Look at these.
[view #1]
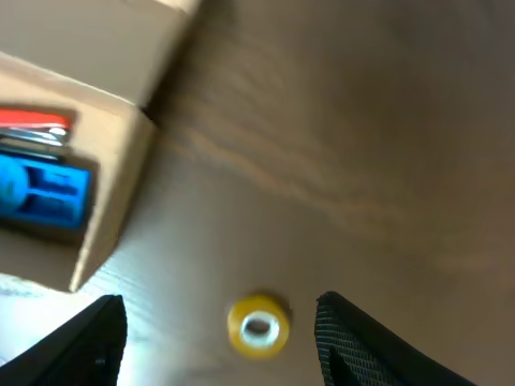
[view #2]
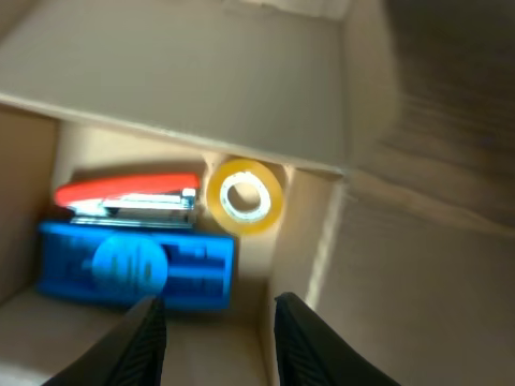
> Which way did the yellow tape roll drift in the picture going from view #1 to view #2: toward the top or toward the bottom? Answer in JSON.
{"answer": "toward the top"}
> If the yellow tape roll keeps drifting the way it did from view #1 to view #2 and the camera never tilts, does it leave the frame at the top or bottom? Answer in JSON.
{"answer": "top"}
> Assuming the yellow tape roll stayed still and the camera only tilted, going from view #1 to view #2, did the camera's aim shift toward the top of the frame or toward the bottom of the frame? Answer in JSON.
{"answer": "toward the bottom of the frame"}
